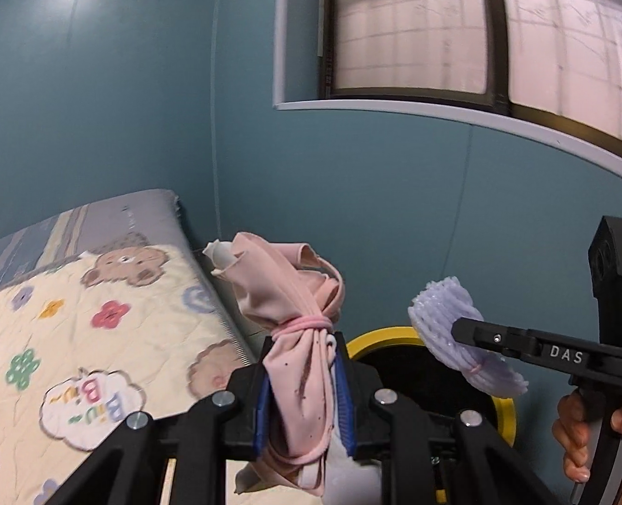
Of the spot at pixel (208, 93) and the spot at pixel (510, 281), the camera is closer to the spot at pixel (510, 281).
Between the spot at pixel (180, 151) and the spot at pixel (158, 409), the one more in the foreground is the spot at pixel (158, 409).
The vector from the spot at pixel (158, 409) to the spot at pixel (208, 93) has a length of 162.6 centimeters.
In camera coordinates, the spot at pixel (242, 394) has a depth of 7.9 centimeters.
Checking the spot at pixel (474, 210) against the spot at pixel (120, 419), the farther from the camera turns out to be the spot at pixel (474, 210).
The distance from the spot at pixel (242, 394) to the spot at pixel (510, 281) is 45.0 centimeters.
